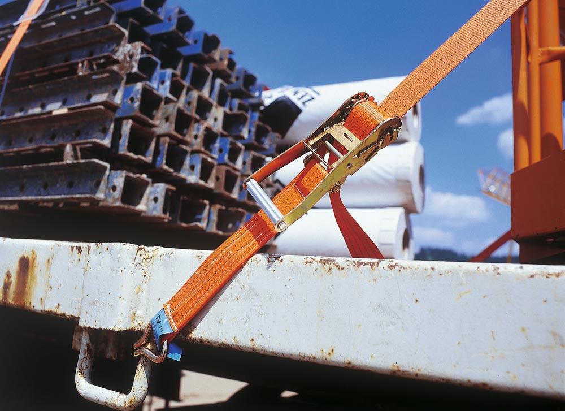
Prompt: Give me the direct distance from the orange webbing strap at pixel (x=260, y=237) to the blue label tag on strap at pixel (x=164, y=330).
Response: 188 mm

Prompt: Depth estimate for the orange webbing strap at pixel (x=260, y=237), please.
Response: 854 mm

